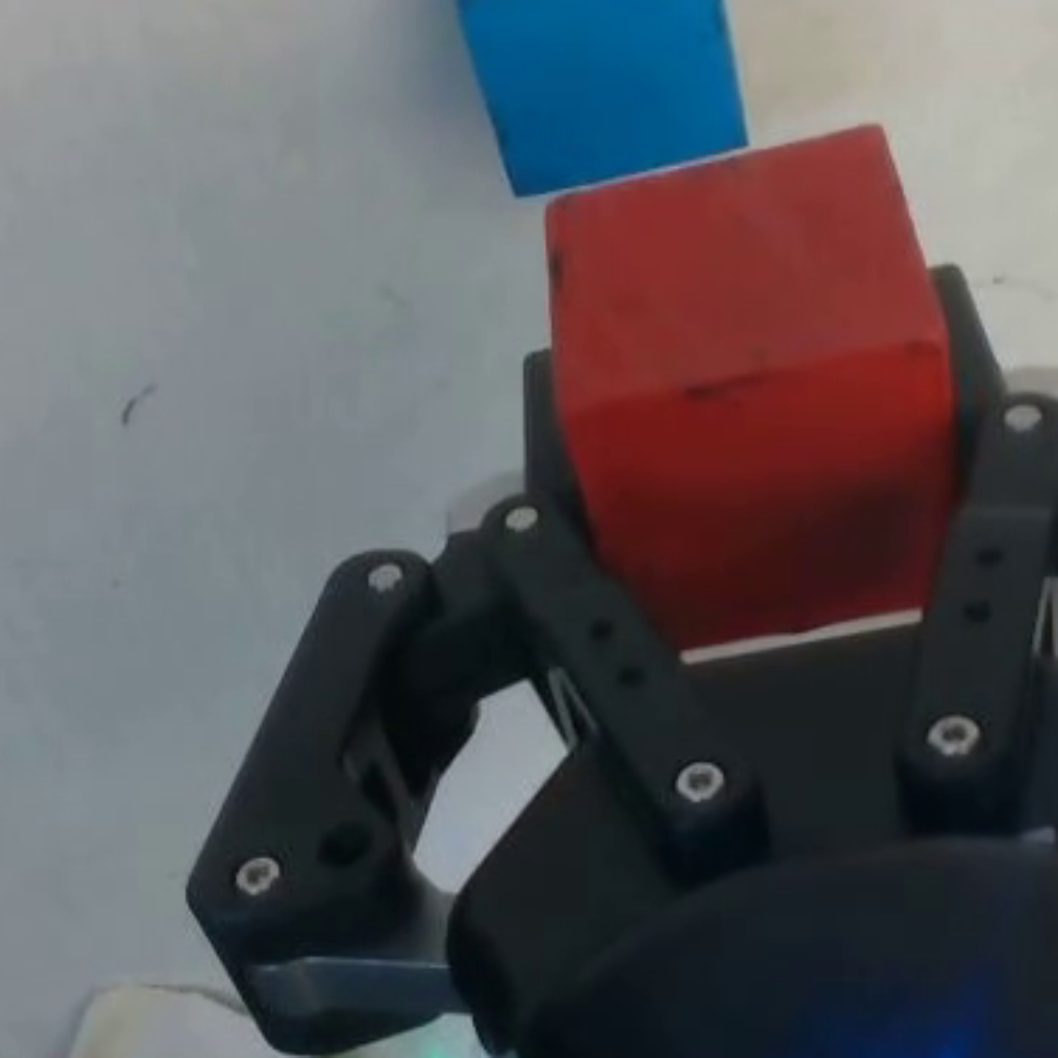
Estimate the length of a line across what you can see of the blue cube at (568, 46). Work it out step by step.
Physical size ~ 4.9 cm
Edges: (472, 64), (724, 18)
Size in the image = sqrt((724 - 472)**2 + (64 - 18)**2) = 256 px
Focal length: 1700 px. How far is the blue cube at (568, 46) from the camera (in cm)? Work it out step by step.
Depth = focal length * physical size / size in the image = 1700 * 4.9 / 256 = 32.5 cm
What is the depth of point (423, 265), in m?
0.43
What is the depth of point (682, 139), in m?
0.35
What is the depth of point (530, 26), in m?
0.33
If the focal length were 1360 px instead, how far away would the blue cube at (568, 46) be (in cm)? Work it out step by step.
Depth = focal length * physical size / size in the image = 1360 * 4.9 / 256 = 26.0 cm
